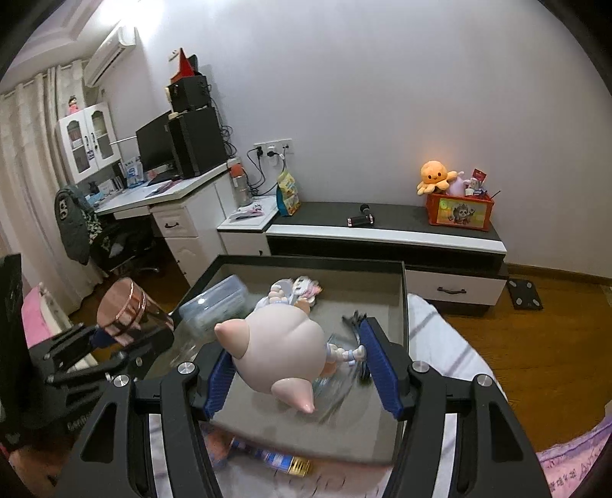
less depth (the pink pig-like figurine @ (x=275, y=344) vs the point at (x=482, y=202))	pink pig-like figurine @ (x=275, y=344)
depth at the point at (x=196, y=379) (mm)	71
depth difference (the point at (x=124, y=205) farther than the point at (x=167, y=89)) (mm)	328
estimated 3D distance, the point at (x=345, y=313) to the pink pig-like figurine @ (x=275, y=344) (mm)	226
